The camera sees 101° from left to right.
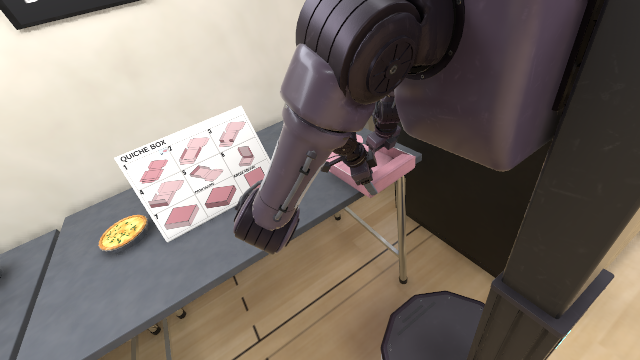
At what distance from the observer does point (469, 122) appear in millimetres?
300

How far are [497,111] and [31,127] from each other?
1.397 m

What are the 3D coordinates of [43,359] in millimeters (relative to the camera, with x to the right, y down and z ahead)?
(-650, 422, 627)

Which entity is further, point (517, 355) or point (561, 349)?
point (561, 349)

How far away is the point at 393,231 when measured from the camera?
1763 mm

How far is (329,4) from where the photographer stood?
0.236m

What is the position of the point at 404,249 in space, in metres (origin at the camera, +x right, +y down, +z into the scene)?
(0.409, 0.336, 1.290)

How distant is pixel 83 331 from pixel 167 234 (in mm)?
295

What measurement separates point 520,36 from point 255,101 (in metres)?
1.243

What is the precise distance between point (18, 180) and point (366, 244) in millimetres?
1658

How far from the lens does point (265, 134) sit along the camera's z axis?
1.337m

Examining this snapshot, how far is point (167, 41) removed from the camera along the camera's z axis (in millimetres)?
1048

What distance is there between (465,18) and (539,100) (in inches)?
4.78

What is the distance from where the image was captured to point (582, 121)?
0.277m

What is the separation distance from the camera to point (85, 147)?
106.0cm

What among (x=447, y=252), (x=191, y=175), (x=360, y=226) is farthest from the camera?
(x=360, y=226)

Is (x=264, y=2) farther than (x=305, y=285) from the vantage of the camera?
No

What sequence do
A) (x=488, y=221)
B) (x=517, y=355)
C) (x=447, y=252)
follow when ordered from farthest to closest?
(x=447, y=252), (x=488, y=221), (x=517, y=355)

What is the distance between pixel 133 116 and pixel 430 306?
57.26 inches

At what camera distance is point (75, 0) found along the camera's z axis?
34.31 inches

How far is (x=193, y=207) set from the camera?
881 millimetres

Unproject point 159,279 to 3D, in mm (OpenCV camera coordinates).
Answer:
(-448, 278, 744)

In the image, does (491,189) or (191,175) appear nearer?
(191,175)
